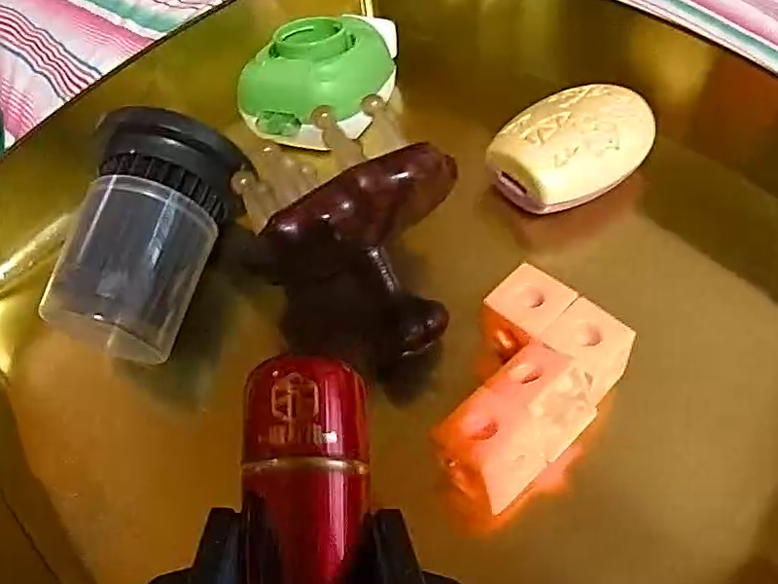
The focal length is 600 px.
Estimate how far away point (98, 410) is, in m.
0.192
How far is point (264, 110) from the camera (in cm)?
20.4
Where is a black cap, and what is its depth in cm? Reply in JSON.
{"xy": [161, 146], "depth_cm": 16.2}
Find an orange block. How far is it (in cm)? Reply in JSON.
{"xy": [529, 300], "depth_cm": 15.9}
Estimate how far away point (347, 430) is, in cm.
11.7
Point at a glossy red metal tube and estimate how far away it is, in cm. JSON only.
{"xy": [307, 436], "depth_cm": 11.3}
